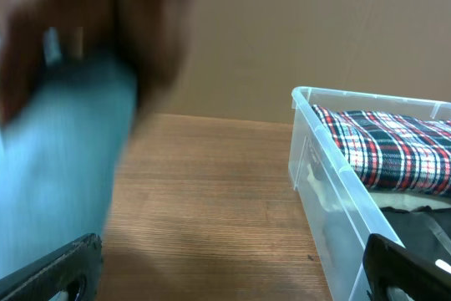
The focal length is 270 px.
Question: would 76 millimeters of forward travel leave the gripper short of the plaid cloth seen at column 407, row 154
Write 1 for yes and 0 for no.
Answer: 1

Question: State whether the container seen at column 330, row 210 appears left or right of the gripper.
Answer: Right.

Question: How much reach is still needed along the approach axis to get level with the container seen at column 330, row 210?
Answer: Roughly 152 millimeters.

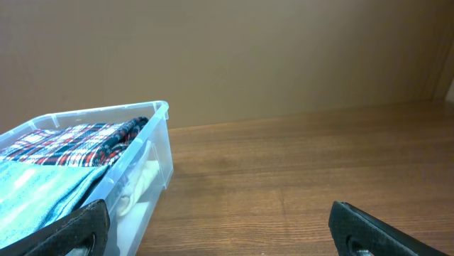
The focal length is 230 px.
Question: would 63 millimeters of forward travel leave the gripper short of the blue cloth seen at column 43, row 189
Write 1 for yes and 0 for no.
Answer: 1

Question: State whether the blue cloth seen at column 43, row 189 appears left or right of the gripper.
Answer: Left.

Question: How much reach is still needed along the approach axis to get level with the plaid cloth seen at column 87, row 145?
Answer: Roughly 206 millimeters.

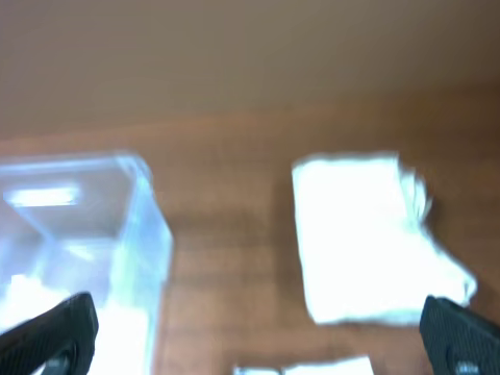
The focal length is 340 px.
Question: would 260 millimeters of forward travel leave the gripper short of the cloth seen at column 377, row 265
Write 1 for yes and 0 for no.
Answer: 0

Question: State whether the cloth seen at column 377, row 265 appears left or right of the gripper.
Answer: Right.

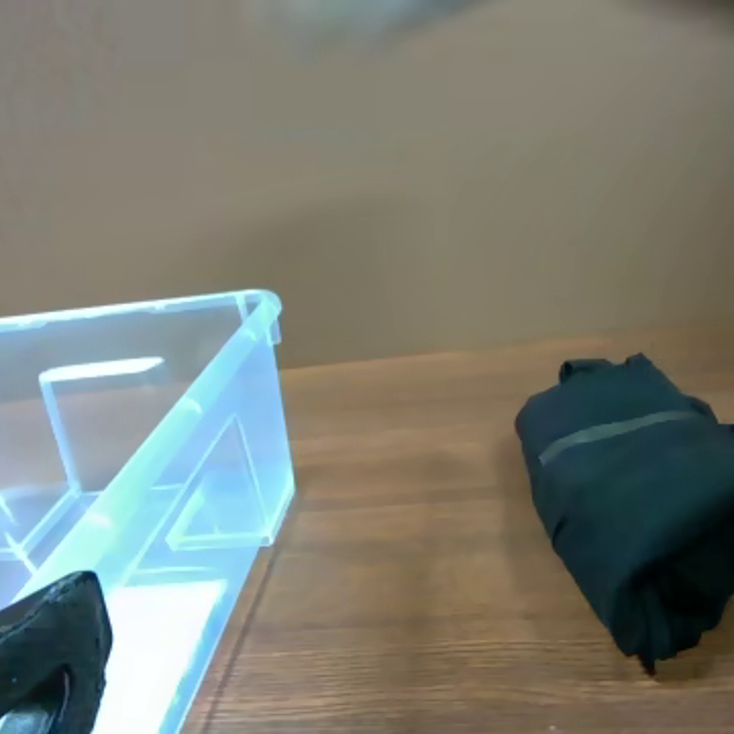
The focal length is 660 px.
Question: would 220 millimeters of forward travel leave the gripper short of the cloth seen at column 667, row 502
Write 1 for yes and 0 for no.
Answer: 0

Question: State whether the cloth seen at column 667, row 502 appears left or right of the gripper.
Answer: Right.

